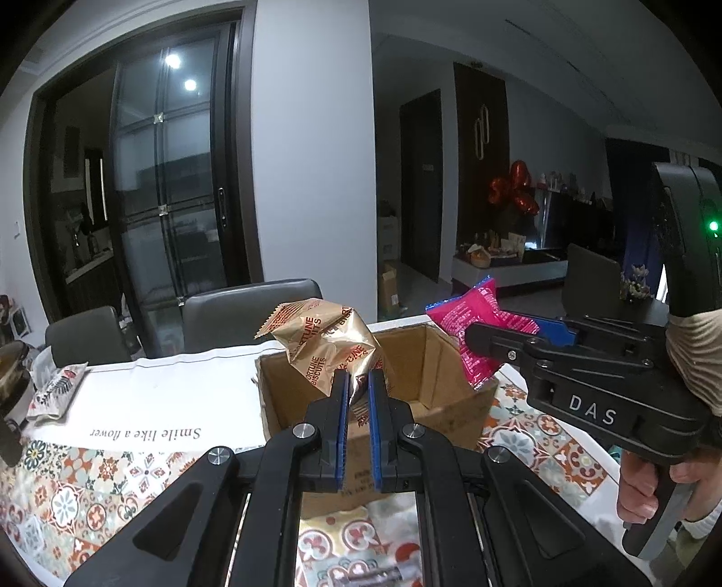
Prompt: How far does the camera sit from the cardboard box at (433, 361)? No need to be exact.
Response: 37 cm.

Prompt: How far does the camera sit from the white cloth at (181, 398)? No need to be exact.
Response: 44 cm.

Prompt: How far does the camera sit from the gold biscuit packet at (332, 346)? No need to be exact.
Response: 14 cm.

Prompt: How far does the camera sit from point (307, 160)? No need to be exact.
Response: 115 cm.

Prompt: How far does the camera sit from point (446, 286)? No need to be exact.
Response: 277 cm.

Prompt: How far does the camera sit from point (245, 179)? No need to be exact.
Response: 110 cm.

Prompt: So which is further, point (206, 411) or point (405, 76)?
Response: Point (405, 76).

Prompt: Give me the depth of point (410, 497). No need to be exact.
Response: 28 cm.

